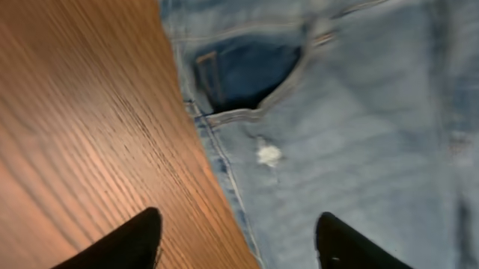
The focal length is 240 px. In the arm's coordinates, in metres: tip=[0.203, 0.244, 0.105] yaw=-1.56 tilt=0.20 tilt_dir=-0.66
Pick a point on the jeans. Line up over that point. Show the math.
Jeans: at (330, 84)
Going straight down, the gripper lands at: (222, 135)
Error right in the image ≈ 0.088 m
Error up in the image ≈ 0.042 m
Image right, in the arm's axes = (cos(yaw), sin(yaw)) = (cos(-1.56), sin(-1.56)) = (0.011, -1.000)
Image up, in the arm's axes = (-sin(yaw), cos(yaw)) = (1.000, 0.011)
Move = error right · image right + error up · image up = 0.088 · (0.011, -1.000) + 0.042 · (1.000, 0.011) = (0.043, -0.088) m
Goal = tip + move = (0.203, 0.244) + (0.043, -0.088) = (0.246, 0.156) m
Length of the move = √(0.043² + (-0.088)²) = 0.098 m
Lined up already (within 0.02 m)? 0.098 ≥ 0.02, so no
